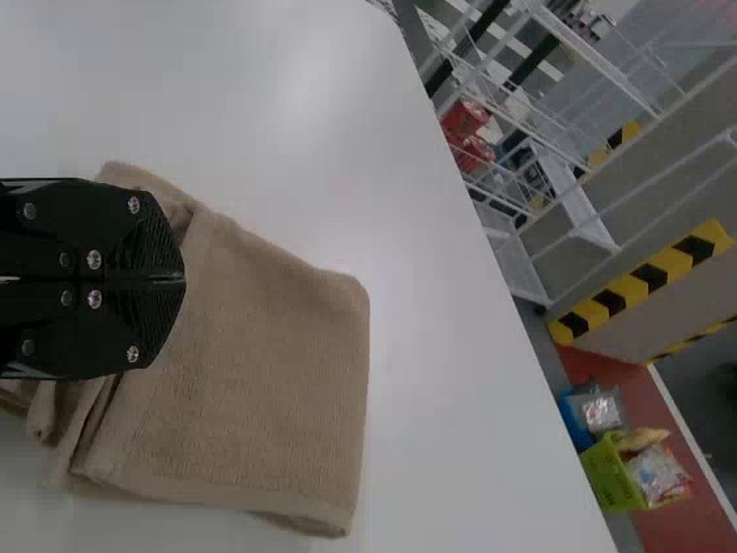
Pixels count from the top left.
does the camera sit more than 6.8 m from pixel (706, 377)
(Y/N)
N
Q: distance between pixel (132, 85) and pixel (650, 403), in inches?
110.6 in
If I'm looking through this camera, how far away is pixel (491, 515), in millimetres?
388 mm
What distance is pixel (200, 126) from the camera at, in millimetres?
468 mm
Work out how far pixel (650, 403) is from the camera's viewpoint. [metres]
2.597 m
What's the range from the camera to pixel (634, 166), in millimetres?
2235 mm
